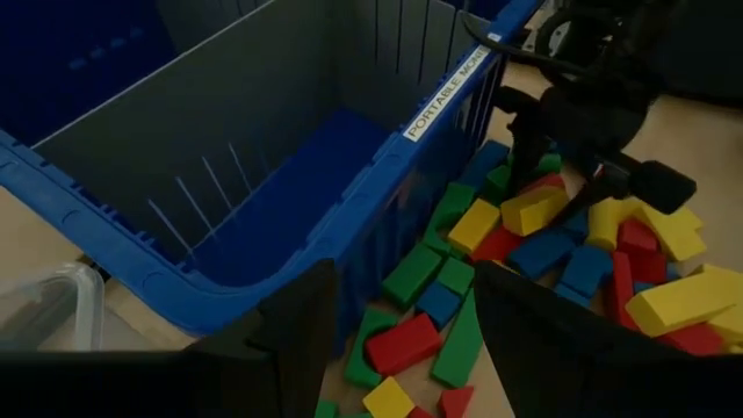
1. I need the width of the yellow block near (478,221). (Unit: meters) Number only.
0.029
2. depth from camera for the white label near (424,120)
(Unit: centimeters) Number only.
22.7
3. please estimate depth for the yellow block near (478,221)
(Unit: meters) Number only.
0.387
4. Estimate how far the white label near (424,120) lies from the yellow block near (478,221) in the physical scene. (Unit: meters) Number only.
0.190
